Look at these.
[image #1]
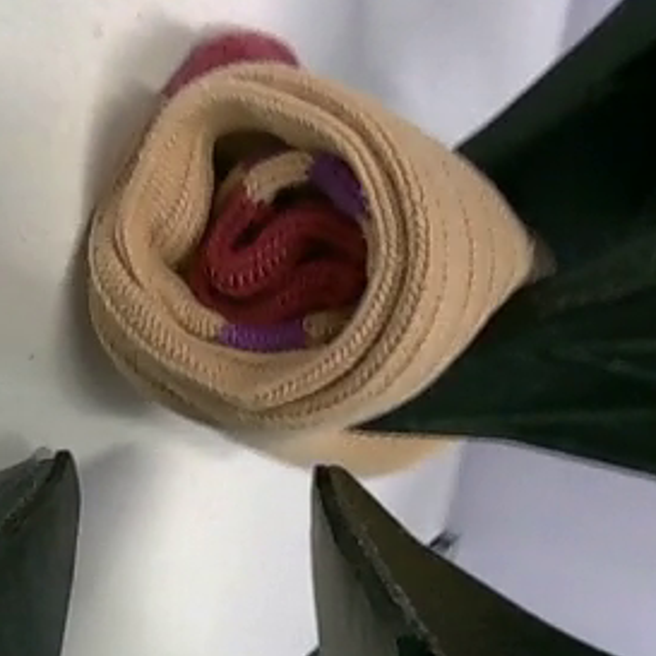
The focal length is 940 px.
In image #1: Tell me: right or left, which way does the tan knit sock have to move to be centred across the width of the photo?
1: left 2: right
1
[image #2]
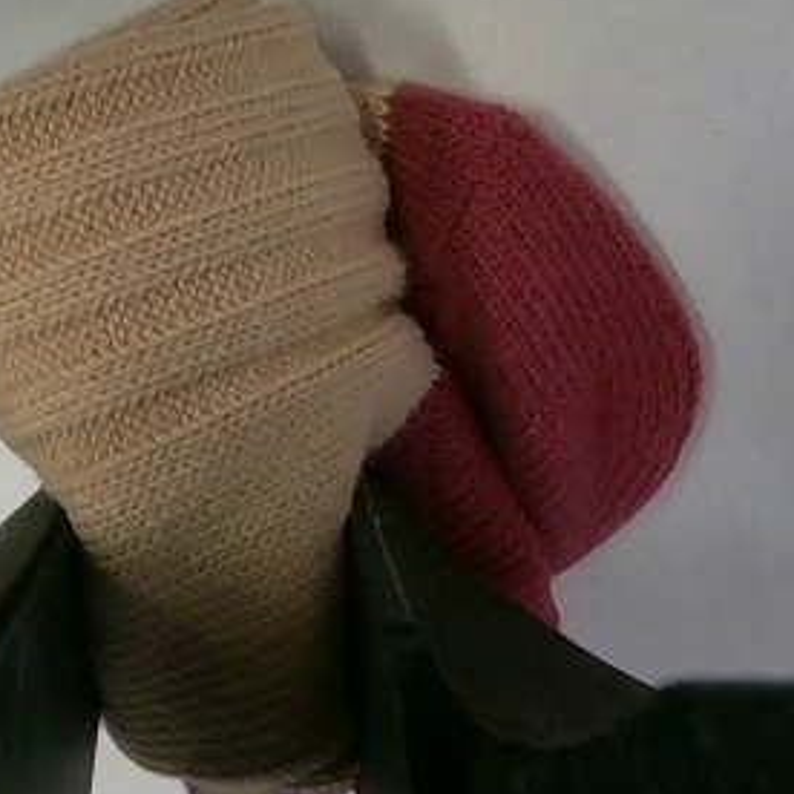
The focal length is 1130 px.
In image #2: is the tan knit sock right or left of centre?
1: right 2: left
2
